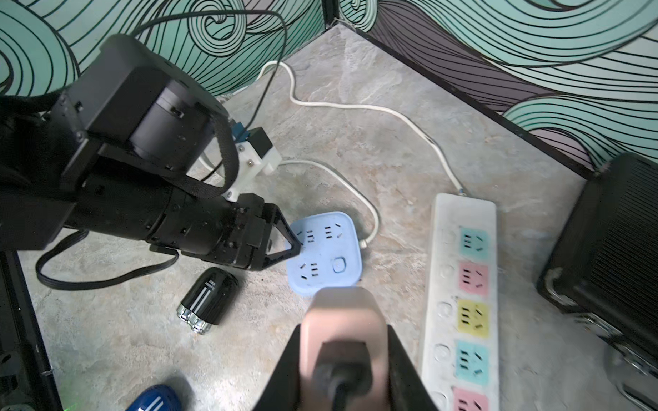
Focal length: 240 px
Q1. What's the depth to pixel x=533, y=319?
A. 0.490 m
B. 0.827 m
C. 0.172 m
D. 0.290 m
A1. D. 0.290 m

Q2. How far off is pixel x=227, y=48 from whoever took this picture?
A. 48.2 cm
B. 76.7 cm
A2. A. 48.2 cm

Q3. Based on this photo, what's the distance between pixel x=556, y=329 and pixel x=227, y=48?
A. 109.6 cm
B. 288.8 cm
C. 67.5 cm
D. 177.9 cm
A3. C. 67.5 cm

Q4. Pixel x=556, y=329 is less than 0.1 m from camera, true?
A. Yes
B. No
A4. B. No

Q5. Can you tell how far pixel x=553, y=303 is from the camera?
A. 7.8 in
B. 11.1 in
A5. B. 11.1 in

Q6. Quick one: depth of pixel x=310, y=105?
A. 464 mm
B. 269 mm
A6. A. 464 mm

